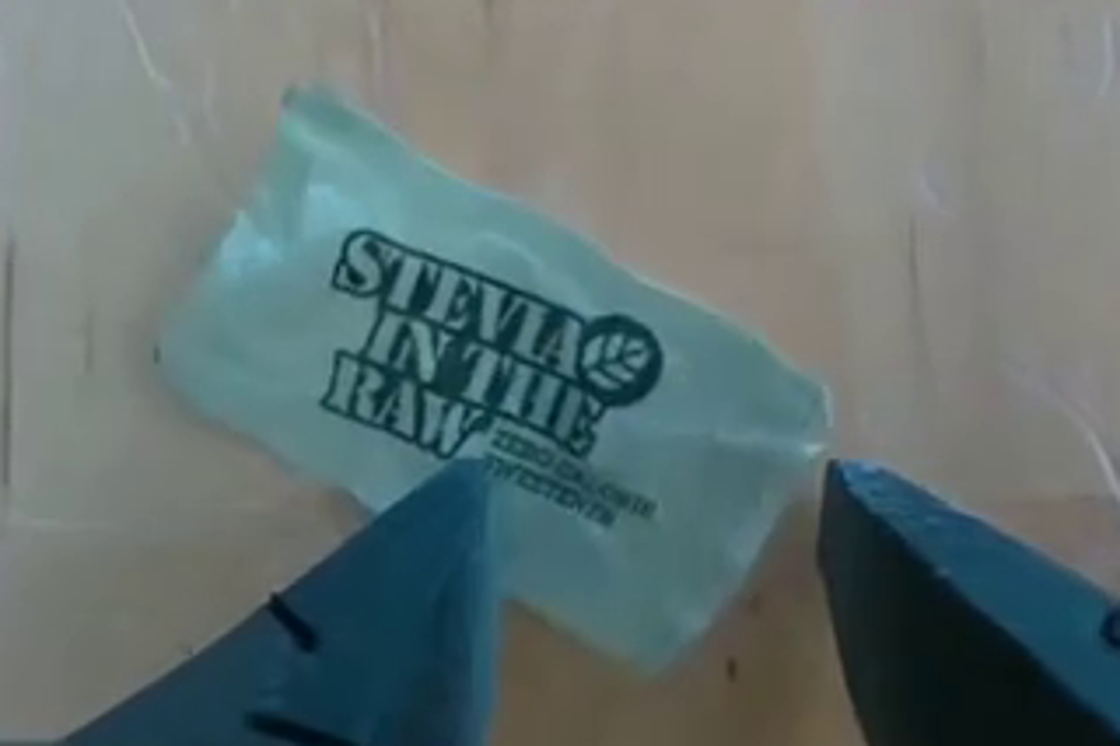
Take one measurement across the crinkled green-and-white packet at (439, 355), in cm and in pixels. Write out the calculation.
Physical size: about 6.1 cm
Opposite edges: (229, 236), (764, 541)
Size in pixels = sqrt((764 - 229)^2 + (541 - 236)^2) = 616 px
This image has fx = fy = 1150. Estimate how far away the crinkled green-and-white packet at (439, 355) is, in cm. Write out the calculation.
Depth = focal length * physical size / size in pixels = 1150 * 6.1 / 616 = 11.4 cm
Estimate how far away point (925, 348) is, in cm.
11.2
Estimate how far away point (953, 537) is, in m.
0.088
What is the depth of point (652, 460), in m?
0.110
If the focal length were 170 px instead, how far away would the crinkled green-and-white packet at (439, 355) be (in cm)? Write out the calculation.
Depth = focal length * physical size / size in pixels = 170 * 6.1 / 616 = 1.7 cm
